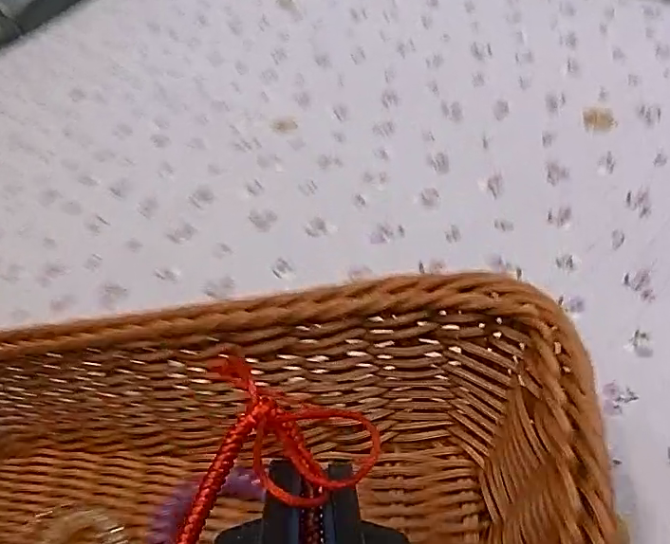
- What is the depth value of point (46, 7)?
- 844 millimeters or so.
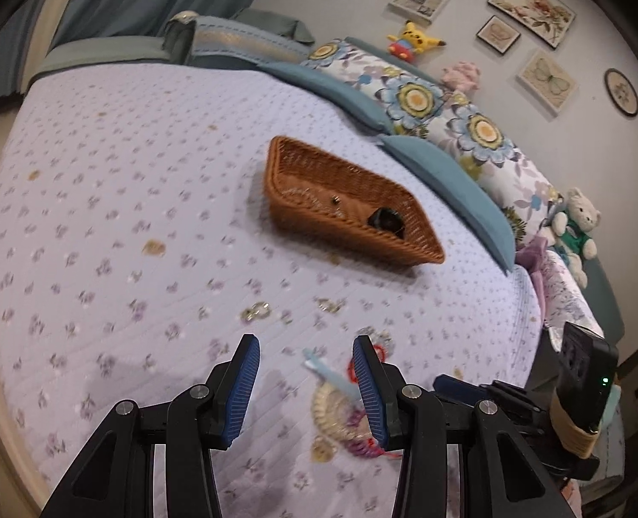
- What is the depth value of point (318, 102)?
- 850 millimeters or so.
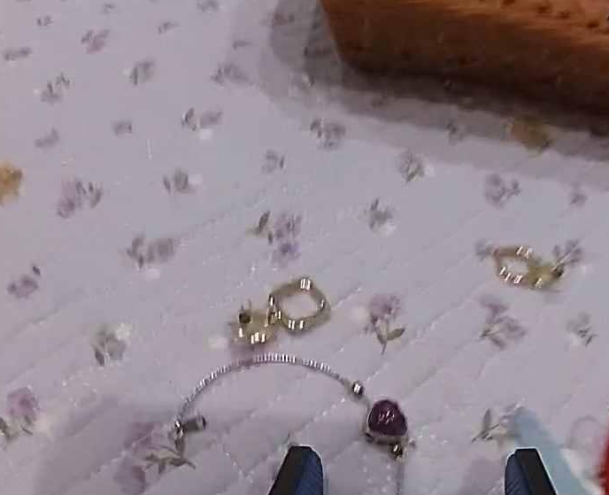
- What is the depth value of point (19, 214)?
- 165 millimeters or so.
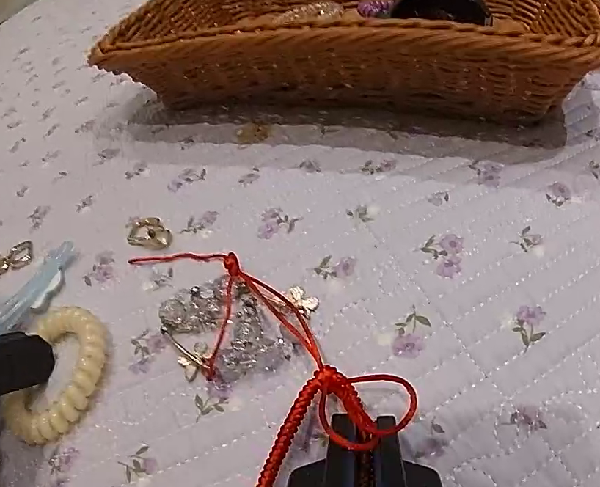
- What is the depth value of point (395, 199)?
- 183 millimeters or so.
